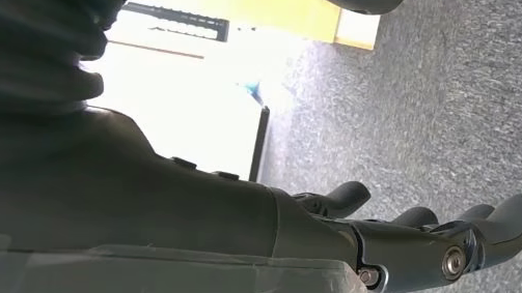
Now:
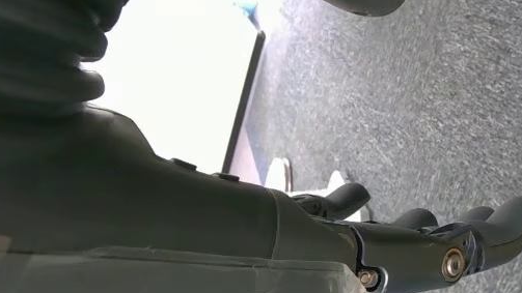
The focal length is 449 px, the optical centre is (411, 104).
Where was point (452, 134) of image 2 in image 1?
[467, 181]
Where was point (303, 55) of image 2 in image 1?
[308, 124]
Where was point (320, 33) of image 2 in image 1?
[323, 100]
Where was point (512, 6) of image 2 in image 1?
[508, 47]
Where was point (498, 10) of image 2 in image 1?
[496, 53]
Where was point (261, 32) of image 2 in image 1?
[264, 107]
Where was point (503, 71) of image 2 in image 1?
[510, 112]
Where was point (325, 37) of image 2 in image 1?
[328, 104]
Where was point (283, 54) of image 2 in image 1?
[289, 126]
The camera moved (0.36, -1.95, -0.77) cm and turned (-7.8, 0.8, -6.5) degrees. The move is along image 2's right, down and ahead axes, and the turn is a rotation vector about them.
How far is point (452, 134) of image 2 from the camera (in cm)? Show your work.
Match in image 1: (467, 181)
Lens distortion: small
Without the rotation = (467, 181) rotated by (7.8, -0.8, 6.5) degrees = (454, 125)
Shift in y = 125 - 134 = -9 px, too small to triangulate
Depth by eye: about 103.3 cm
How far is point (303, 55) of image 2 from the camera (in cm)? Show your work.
Match in image 1: (308, 124)
Lens distortion: small
Without the rotation = (308, 124) rotated by (7.8, -0.8, 6.5) degrees = (303, 51)
Shift in y = 51 - 55 = -4 px, too small to triangulate
Depth by eye: about 217.5 cm
